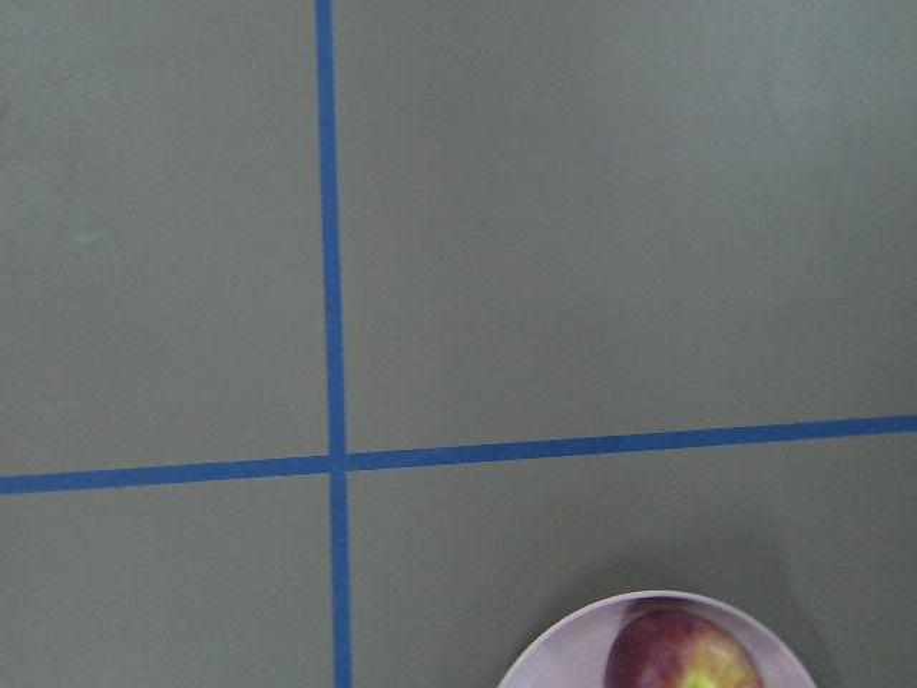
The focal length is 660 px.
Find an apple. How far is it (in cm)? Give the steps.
Pixel: (669, 648)
Opposite edges: (612, 648), (744, 648)
Size in the image = 744 - 612 = 132 px
Actual size: about 6.5 cm
Distance from the camera = focal length * actual size / size in the image = 660 * 6.5 / 132 = 32.5 cm
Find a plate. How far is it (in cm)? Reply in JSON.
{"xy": [568, 655], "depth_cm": 37.4}
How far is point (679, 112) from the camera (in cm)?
42.1
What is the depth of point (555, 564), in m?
0.390
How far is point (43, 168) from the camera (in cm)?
40.1
